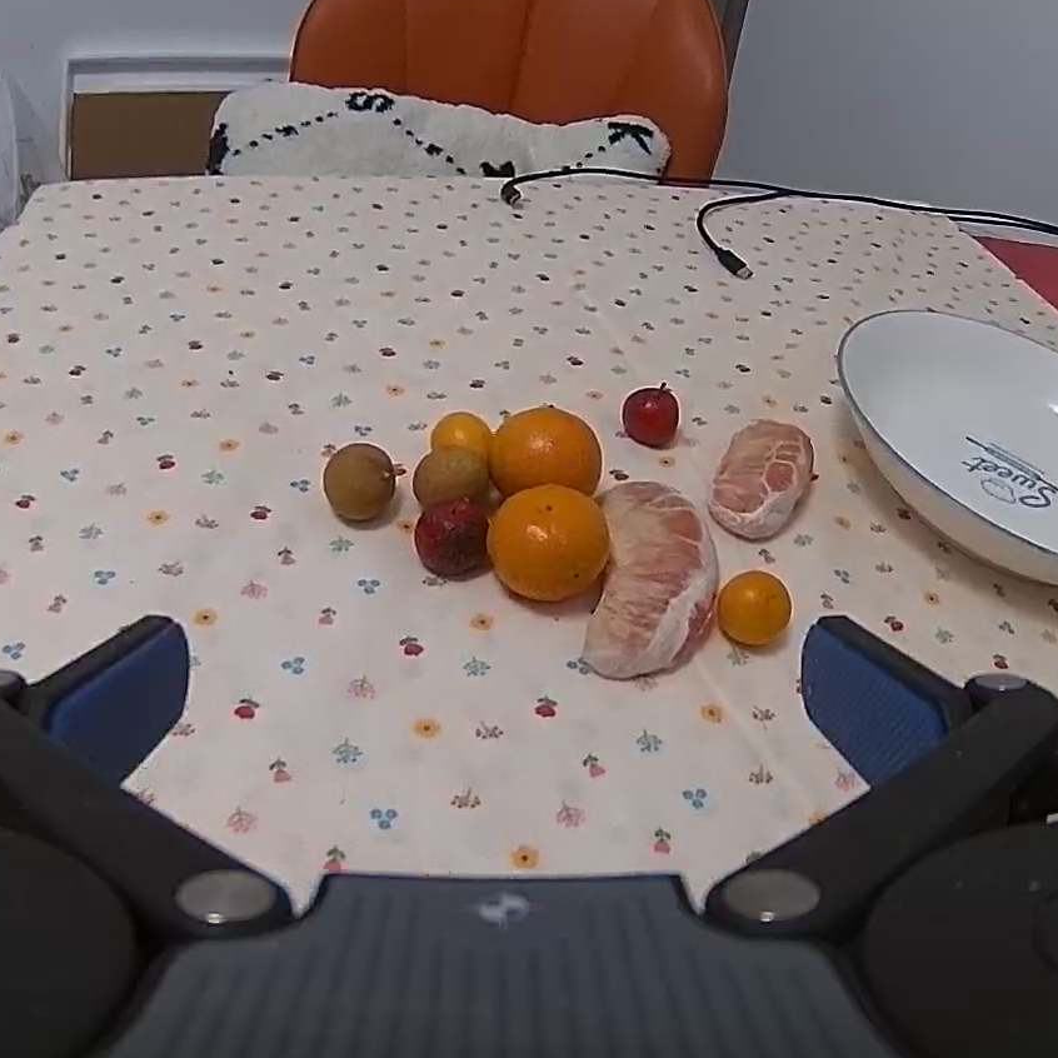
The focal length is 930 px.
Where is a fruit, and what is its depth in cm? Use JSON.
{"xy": [548, 508], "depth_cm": 30.3}
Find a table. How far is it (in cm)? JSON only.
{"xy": [110, 370], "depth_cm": 38.7}
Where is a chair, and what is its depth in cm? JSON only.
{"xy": [510, 33], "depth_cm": 101.8}
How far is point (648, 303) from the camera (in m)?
0.515
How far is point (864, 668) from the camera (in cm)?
11.4
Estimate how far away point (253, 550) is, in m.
0.312
